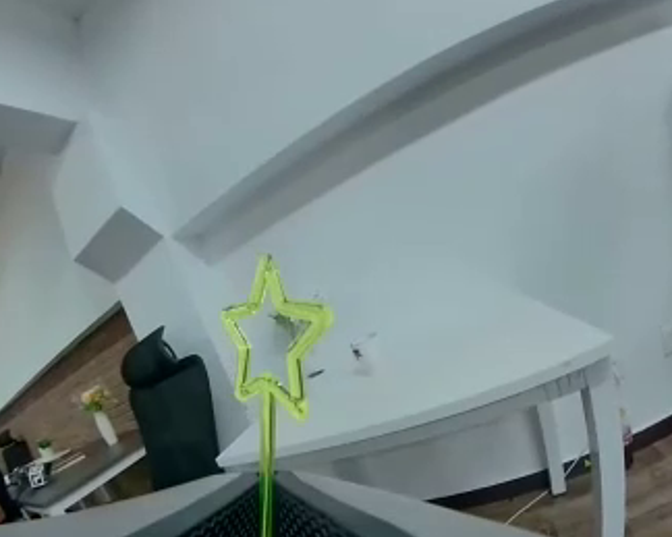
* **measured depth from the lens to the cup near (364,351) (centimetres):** 78.3
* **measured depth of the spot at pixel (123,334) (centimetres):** 148.1
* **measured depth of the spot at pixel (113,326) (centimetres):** 149.7
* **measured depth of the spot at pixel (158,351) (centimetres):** 91.5
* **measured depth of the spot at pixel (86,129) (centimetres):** 103.7
